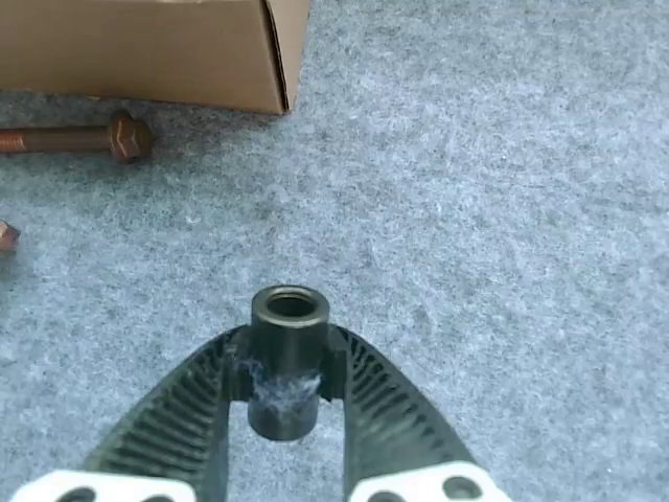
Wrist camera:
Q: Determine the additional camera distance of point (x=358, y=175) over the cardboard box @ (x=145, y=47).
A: around 3.5 centimeters
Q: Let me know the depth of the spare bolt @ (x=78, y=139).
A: around 18.7 centimeters
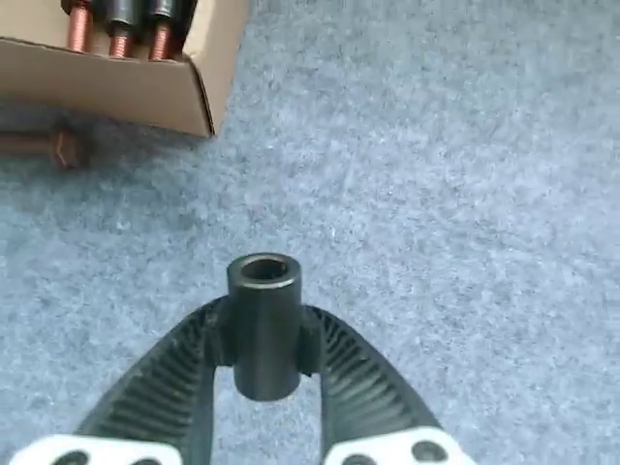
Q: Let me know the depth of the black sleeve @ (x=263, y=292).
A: around 10.3 centimeters
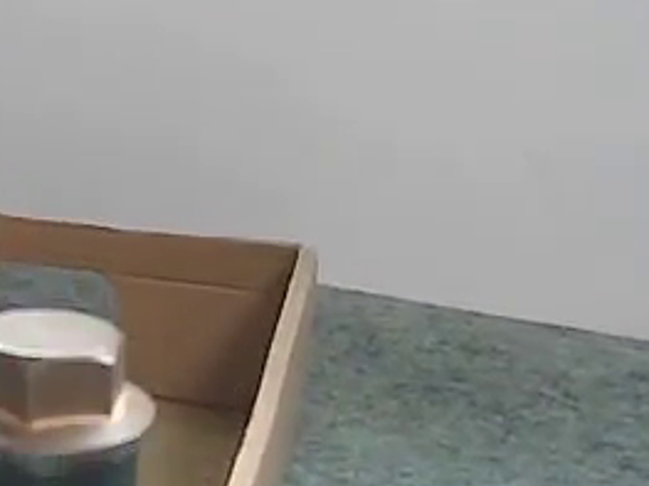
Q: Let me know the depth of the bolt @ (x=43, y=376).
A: around 9.9 centimeters
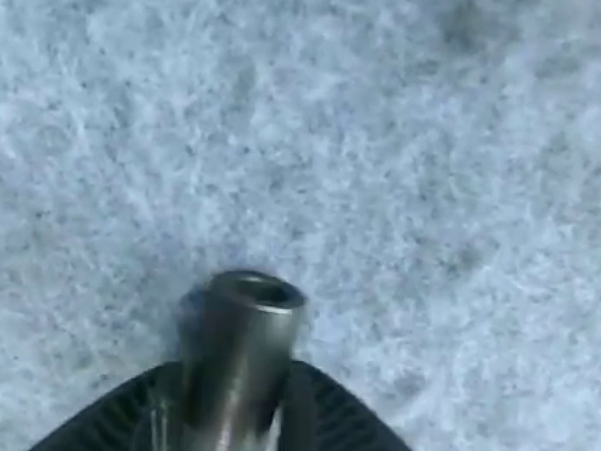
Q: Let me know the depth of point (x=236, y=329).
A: around 10.7 centimeters
